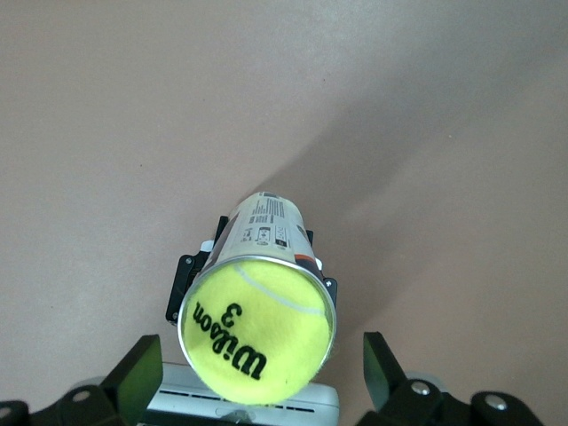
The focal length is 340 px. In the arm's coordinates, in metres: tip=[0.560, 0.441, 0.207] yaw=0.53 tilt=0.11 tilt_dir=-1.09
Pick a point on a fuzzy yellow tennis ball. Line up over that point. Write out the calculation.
Fuzzy yellow tennis ball: at (257, 333)
Spot straight below the gripper: (263, 339)
Error right in the picture ≈ -0.001 m
Error up in the picture ≈ 0.010 m
Picture right, in the arm's axes = (cos(yaw), sin(yaw)) = (cos(0.53), sin(0.53)) = (0.863, 0.506)
Picture up, in the arm's axes = (-sin(yaw), cos(yaw)) = (-0.506, 0.863)
Move = error right · picture right + error up · picture up = -0.001 · (0.863, 0.506) + 0.010 · (-0.506, 0.863) = (-0.006, 0.008) m
Target = tip + move = (0.560, 0.441) + (-0.006, 0.008) = (0.554, 0.449) m
Length of the move = √((-0.006)² + 0.008²) = 0.010 m
Lined up before moving (within 0.02 m)? 0.010 < 0.02, so yes
